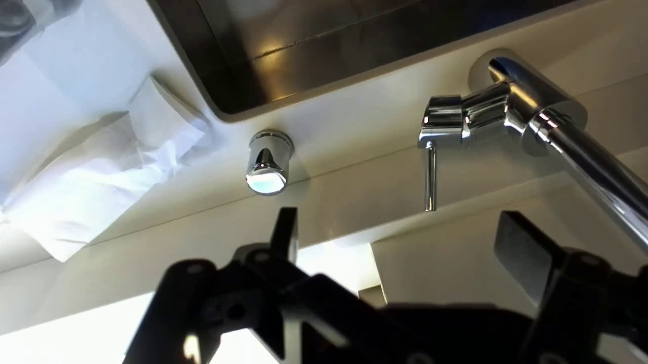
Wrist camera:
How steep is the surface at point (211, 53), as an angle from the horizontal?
7°
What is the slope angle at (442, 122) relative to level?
39°
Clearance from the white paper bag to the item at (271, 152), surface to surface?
1.5 inches
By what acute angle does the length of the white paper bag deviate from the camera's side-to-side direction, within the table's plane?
35°
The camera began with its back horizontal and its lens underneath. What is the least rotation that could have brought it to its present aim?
40°
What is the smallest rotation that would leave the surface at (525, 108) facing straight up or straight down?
77°
